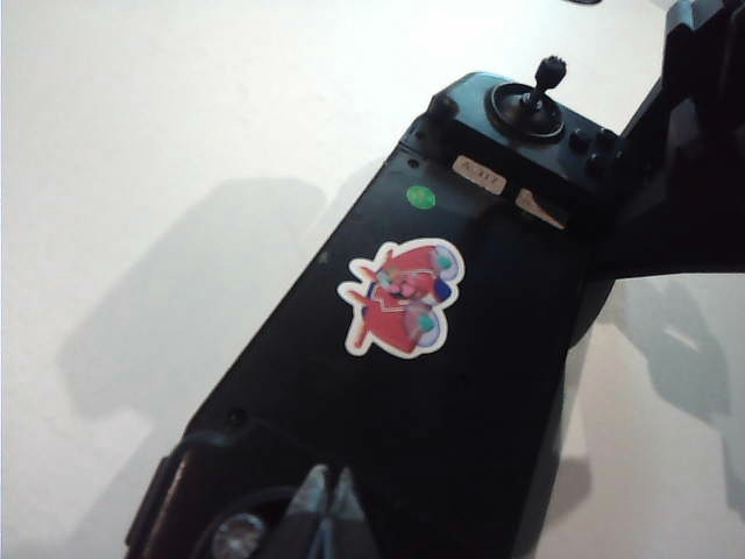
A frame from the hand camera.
How much must you move, and which ways, to put your fingers on the red sticker at (402, 297)? A rough figure will do. Spell it out.
=> right by fourteen millimetres, up by one millimetre, forward by sixty-six millimetres
